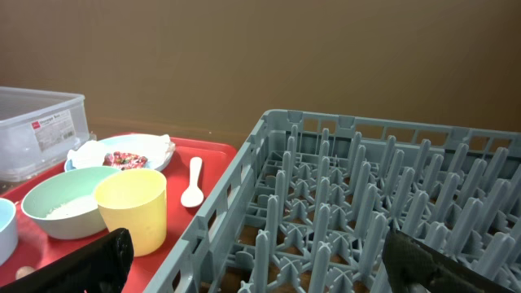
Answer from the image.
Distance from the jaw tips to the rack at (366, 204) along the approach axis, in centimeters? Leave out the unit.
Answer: 18.1
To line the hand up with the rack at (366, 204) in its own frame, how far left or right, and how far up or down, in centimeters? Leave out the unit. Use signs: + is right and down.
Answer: [12.6, 12.0]
